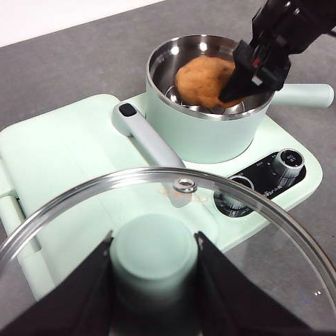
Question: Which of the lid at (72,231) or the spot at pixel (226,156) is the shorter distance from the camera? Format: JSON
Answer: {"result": "lid at (72,231)"}

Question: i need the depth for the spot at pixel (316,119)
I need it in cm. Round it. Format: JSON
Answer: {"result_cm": 56}

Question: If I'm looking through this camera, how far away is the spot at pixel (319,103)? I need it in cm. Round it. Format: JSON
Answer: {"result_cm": 42}

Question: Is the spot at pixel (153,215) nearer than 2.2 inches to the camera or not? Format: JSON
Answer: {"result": false}

